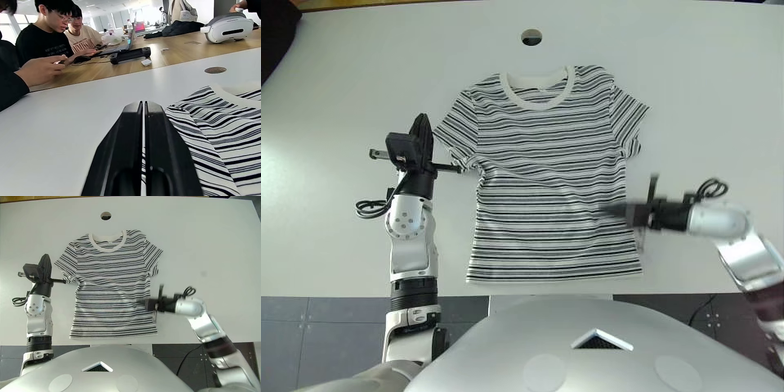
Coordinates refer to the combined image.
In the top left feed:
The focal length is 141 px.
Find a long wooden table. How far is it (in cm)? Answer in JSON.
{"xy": [193, 47], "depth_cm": 61.3}
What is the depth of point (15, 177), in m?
0.174
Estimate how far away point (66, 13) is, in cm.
80.8
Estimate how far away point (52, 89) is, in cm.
45.6
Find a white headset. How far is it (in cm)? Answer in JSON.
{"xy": [228, 26], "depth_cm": 57.7}
